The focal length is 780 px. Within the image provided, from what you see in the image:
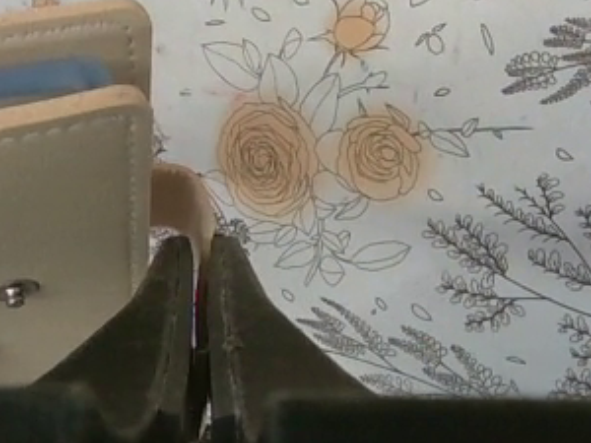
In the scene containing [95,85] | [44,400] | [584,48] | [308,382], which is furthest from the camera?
[584,48]

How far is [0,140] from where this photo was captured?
3.84 inches

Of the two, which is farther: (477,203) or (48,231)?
(477,203)

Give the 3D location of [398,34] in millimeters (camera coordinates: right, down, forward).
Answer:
(29, -53, 220)

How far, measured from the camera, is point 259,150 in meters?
0.26

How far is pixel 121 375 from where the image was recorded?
82 mm

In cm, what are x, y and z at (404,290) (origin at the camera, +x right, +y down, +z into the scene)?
(3.2, 2.0, 24.1)

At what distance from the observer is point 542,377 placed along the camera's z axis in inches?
8.83

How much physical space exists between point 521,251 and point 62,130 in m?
0.15

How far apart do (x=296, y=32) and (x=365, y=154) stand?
0.04 metres

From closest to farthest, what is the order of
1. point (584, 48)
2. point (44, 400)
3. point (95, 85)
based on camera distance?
point (44, 400)
point (95, 85)
point (584, 48)

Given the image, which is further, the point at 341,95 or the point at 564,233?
the point at 341,95

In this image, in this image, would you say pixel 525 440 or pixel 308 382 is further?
pixel 308 382

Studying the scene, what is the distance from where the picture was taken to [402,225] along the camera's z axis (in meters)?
0.23

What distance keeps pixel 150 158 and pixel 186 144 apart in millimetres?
165

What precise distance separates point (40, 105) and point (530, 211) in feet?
0.49

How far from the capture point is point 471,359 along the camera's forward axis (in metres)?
0.23

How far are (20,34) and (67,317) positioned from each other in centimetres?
6.4

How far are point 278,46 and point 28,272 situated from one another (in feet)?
0.45

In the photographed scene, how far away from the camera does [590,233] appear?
20.7 centimetres

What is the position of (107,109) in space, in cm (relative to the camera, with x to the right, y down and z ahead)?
(-2.5, -1.5, 10.0)

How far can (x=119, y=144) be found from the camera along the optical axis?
0.11 m

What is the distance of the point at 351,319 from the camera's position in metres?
0.25
